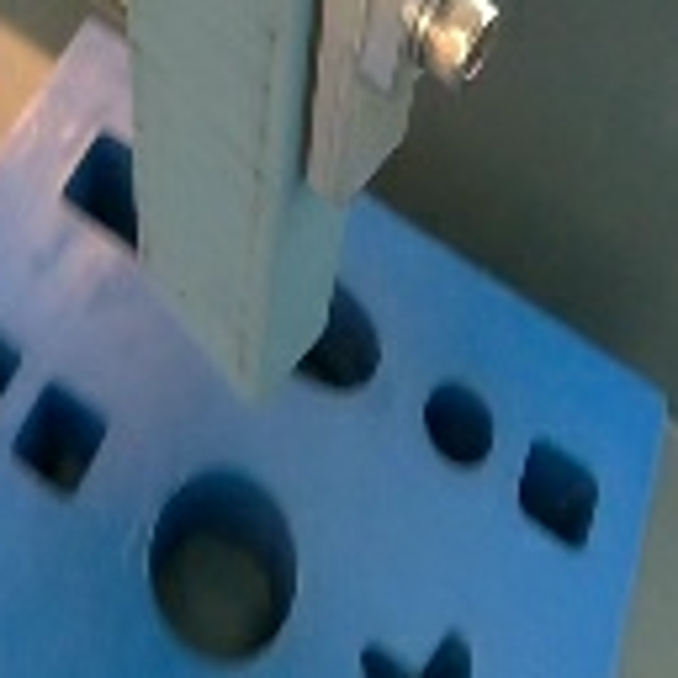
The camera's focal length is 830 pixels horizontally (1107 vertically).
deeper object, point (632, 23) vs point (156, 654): point (632, 23)
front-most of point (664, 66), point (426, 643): point (426, 643)
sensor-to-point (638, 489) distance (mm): 280
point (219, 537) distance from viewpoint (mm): 291
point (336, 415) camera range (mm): 266
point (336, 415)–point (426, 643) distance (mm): 56
